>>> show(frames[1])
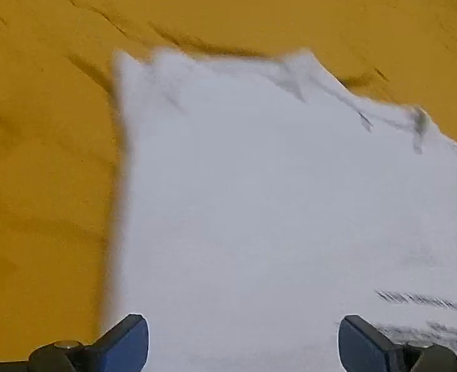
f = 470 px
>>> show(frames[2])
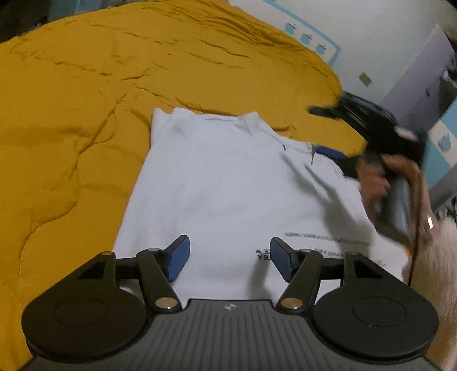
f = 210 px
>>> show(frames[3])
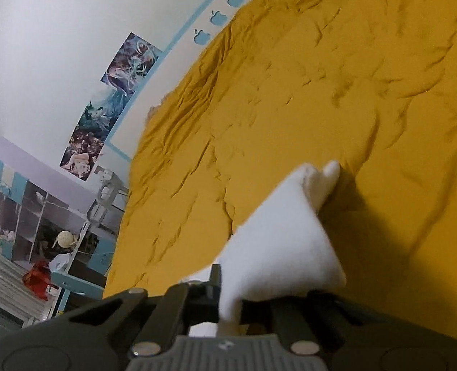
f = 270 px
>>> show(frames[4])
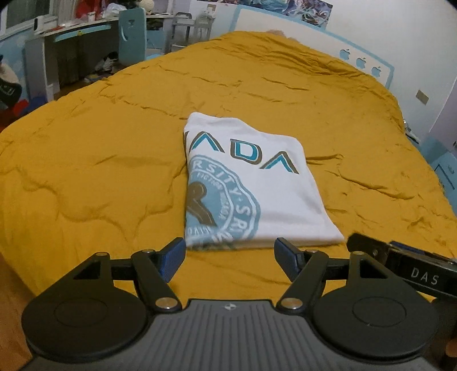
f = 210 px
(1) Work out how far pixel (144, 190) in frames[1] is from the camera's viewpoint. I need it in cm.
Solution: Around 25.5 centimeters
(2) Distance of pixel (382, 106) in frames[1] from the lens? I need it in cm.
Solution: Around 48.1 centimeters
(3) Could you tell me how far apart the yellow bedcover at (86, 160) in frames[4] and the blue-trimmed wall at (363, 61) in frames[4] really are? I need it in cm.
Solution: Around 220.7 centimeters
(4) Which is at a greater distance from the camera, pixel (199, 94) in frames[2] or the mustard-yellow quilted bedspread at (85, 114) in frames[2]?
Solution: Pixel (199, 94) in frames[2]
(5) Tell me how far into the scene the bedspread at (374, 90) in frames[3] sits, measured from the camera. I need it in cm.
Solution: Around 34.4 centimeters
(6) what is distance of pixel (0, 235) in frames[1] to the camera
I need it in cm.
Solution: Around 19.6 centimeters
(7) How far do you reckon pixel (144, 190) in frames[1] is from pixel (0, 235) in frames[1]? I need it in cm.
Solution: Around 8.6 centimeters
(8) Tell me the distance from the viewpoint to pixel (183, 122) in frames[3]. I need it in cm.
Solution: Around 148.8 centimeters
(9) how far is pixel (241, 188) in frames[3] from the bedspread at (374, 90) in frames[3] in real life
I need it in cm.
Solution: Around 32.8 centimeters
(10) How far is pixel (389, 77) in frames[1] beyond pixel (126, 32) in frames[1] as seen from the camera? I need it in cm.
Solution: Around 19.8 centimeters
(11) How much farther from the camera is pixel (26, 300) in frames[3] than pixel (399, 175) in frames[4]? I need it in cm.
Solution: 153.8 centimeters
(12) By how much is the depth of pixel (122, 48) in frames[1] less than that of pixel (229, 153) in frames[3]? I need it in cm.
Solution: 42.3 centimeters
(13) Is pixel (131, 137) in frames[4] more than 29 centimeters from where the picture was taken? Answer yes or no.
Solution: Yes
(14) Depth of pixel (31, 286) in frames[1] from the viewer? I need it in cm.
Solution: Around 19.0 centimeters
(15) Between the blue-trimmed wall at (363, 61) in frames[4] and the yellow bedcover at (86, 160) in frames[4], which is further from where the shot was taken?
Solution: The blue-trimmed wall
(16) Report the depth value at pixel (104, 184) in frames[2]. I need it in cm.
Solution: Around 17.1 centimeters
